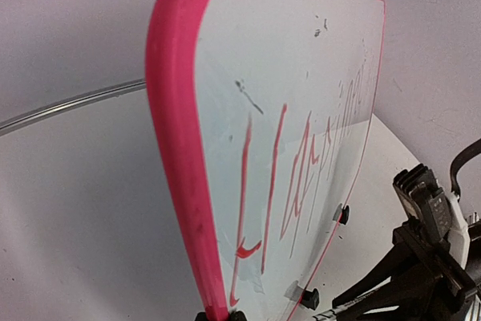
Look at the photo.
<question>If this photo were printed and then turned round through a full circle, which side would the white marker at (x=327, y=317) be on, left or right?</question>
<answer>Right.</answer>
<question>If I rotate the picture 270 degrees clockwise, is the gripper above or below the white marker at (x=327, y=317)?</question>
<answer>Below.</answer>
